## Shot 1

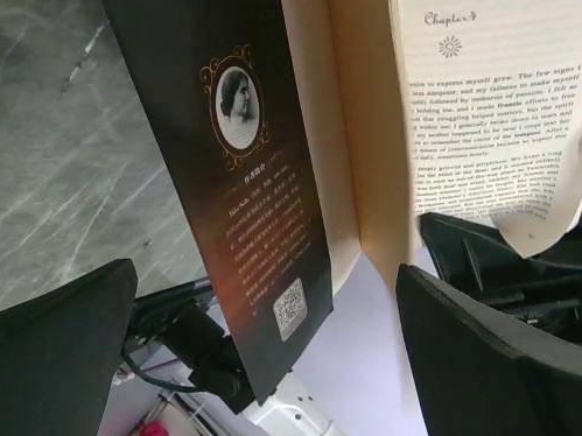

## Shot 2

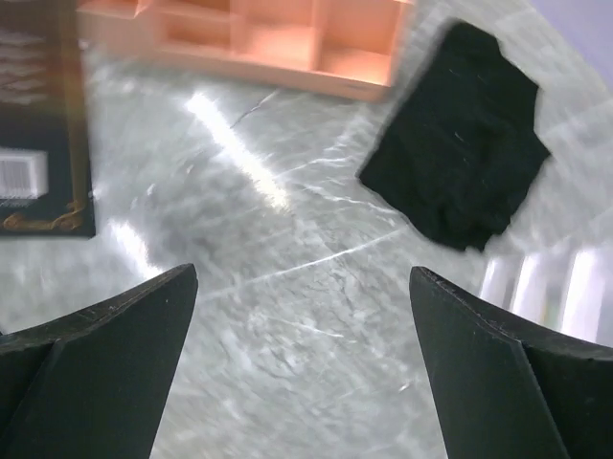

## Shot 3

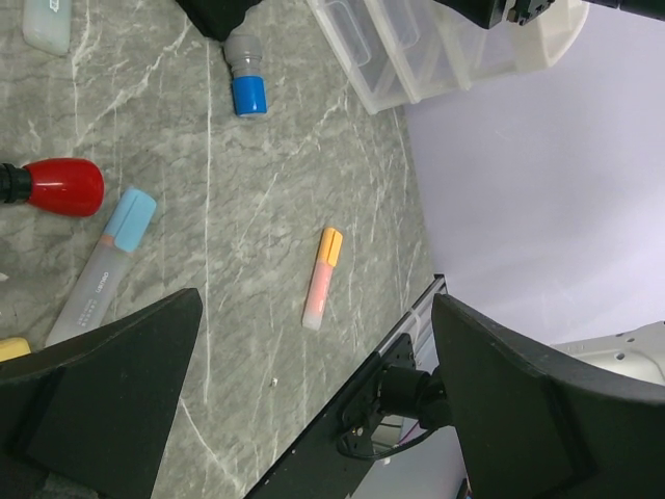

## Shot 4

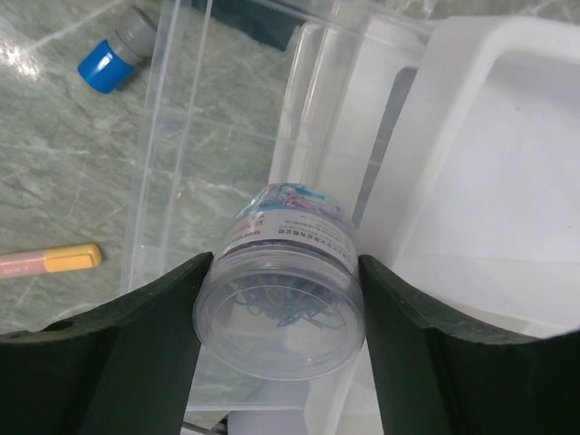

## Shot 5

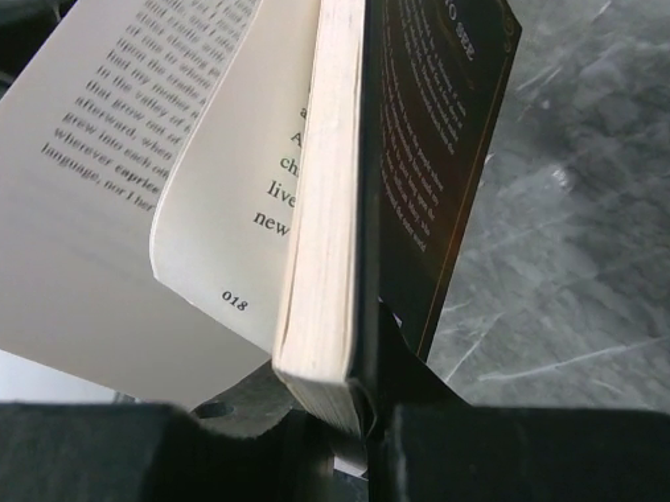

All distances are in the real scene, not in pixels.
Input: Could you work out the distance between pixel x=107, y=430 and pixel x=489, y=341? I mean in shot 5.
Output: 315 millimeters
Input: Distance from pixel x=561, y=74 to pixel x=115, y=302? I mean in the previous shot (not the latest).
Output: 157 millimeters
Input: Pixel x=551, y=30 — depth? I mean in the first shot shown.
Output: 188 millimeters
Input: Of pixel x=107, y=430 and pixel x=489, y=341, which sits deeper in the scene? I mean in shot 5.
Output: pixel x=489, y=341
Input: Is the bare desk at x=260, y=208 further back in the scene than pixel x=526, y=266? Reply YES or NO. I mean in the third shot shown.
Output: NO
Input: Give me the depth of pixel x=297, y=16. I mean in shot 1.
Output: 190 millimeters
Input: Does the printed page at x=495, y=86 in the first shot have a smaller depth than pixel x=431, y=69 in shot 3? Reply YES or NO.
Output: YES
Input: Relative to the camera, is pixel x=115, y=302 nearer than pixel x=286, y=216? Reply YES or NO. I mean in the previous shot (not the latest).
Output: YES
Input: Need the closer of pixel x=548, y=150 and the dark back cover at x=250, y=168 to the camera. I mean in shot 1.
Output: the dark back cover at x=250, y=168
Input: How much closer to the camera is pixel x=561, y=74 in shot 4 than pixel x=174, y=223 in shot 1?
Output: 285 millimeters
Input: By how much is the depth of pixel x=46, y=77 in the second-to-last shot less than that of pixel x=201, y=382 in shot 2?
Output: 112 millimeters
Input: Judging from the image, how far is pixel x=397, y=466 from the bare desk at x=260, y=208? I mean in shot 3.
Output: 447 millimeters
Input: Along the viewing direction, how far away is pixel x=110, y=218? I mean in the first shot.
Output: 311 millimeters
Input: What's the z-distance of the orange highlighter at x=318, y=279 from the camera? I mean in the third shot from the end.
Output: 449 millimeters
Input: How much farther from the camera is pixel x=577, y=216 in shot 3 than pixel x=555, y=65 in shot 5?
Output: 337 millimeters
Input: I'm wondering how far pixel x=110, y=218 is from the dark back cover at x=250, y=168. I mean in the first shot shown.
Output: 162 millimeters
